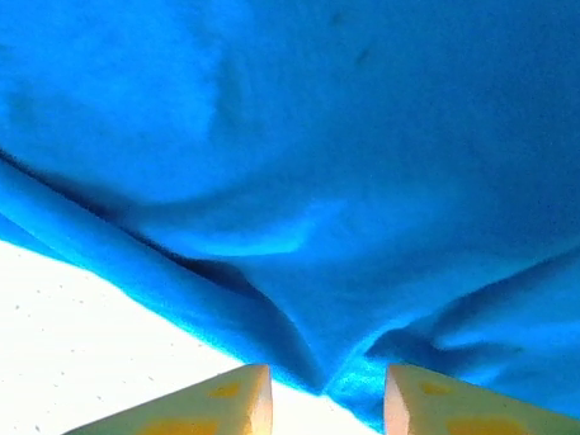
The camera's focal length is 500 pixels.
deeper of the spot at 415,268 and the spot at 39,430:
the spot at 39,430
true distance the t-shirt near 395,86 to the spot at 566,195:
5.5cm
relative depth the spot at 69,209 wrt the spot at 518,260:
7.0cm
